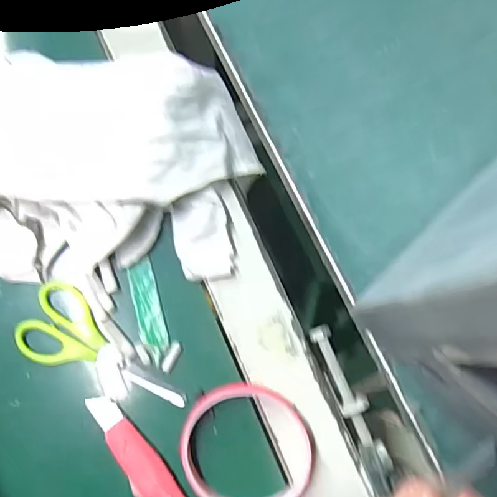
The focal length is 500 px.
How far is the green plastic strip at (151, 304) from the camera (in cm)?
36.2
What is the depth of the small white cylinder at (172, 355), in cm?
35.5
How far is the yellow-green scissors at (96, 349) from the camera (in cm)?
36.1
